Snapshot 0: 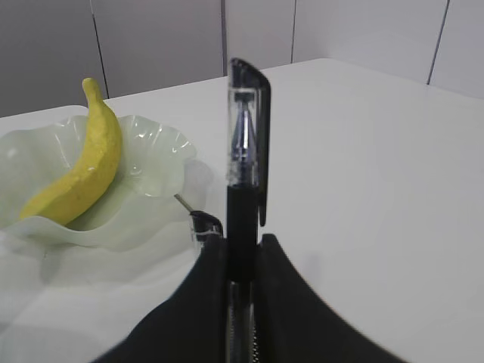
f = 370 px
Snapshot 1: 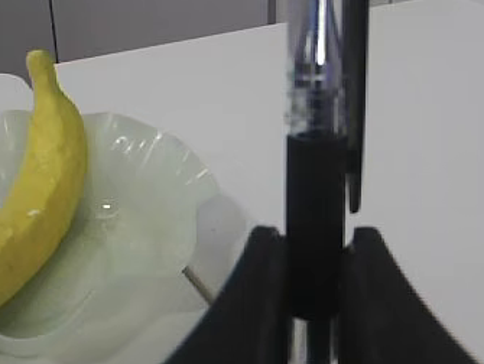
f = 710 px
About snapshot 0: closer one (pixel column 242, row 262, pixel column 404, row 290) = pixel column 242, row 262
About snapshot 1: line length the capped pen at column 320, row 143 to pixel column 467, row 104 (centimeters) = 60.6
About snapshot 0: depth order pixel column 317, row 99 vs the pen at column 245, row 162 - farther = pixel column 317, row 99
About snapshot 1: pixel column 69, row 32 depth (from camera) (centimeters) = 129.4
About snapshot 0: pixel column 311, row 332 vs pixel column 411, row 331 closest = pixel column 311, row 332
